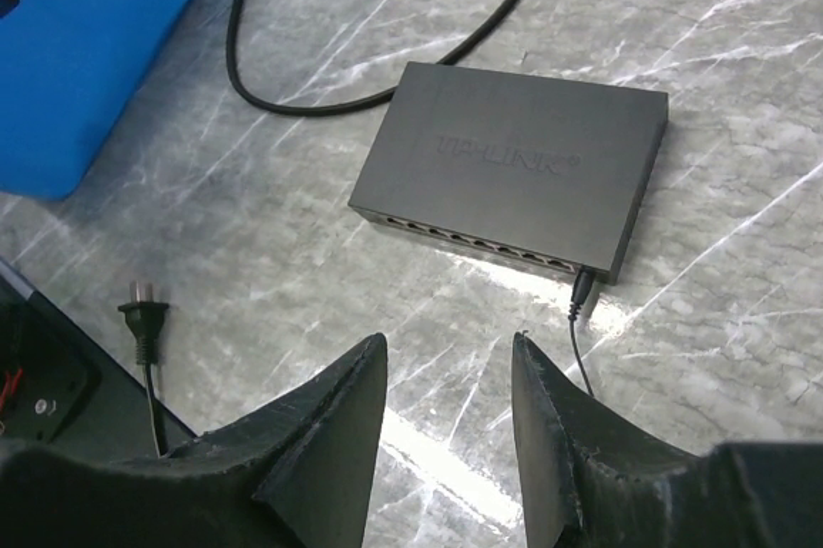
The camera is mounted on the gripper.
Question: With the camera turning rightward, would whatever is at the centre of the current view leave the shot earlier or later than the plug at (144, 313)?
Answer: later

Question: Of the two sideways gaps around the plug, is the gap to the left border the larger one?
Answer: no

